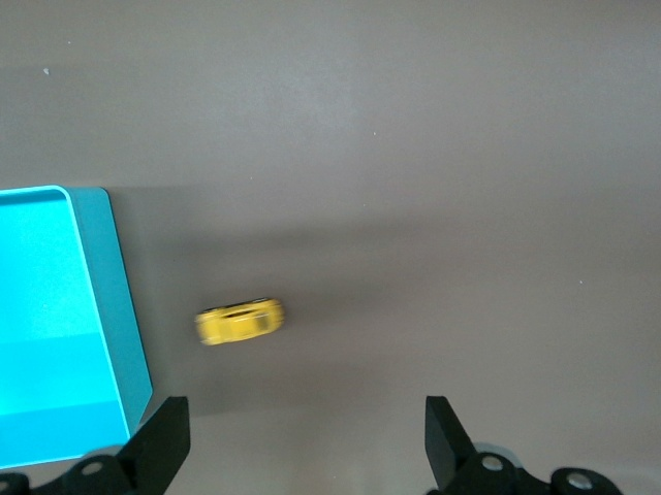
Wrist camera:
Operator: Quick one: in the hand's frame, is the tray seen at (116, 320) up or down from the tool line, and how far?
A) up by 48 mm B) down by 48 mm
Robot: B
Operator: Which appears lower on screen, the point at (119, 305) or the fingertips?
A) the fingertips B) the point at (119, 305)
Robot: A
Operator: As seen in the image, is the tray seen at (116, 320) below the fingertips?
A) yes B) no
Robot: B
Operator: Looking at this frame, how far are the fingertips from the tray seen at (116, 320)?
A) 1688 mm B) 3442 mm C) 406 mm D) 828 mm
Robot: C
